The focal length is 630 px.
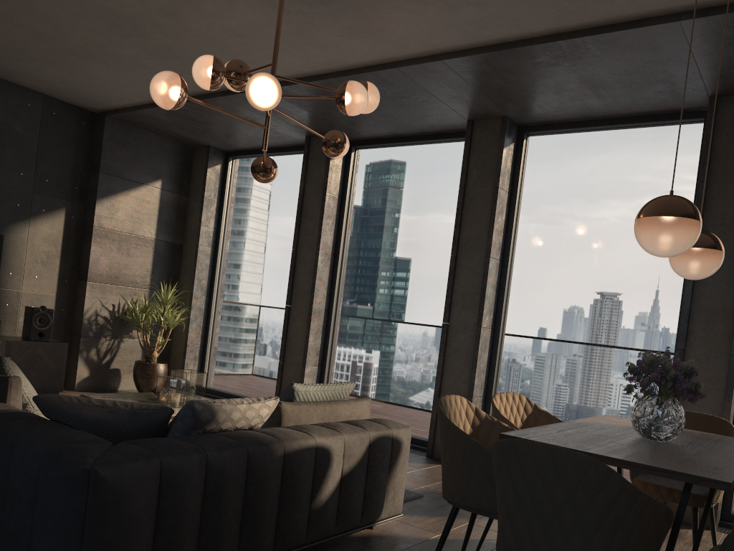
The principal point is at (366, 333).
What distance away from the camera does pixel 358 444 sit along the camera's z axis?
10.2 feet

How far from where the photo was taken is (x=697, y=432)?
321 cm

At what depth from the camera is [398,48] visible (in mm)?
4437

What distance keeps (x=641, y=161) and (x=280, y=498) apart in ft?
13.1

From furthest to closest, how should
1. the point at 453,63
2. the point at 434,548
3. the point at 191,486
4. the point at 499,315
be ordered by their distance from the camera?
1. the point at 499,315
2. the point at 453,63
3. the point at 434,548
4. the point at 191,486

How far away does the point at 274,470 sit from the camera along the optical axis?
2637 millimetres

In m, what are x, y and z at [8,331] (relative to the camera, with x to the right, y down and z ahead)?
(-3.66, -0.02, 6.47)

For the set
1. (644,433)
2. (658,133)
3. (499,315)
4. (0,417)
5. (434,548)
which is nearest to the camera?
(0,417)

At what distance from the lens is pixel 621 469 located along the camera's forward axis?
129 inches

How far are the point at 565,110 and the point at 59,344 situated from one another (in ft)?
17.1

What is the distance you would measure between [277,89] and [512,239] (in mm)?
2922

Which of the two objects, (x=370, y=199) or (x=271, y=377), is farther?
(x=271, y=377)

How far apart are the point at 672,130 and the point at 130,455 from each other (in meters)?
4.63

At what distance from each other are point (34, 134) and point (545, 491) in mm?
6538

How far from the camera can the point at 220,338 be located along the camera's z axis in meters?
7.75

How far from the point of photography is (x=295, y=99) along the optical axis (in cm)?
560

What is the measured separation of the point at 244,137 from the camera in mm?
7055

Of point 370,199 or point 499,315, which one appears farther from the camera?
point 370,199

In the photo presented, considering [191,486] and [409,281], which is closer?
[191,486]

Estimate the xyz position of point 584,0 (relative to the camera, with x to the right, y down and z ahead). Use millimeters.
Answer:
(1216, -1862, 3539)

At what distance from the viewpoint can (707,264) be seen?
2.92 metres

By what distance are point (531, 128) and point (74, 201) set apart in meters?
4.82

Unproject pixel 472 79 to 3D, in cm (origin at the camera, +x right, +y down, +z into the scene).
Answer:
(78, -188, 469)
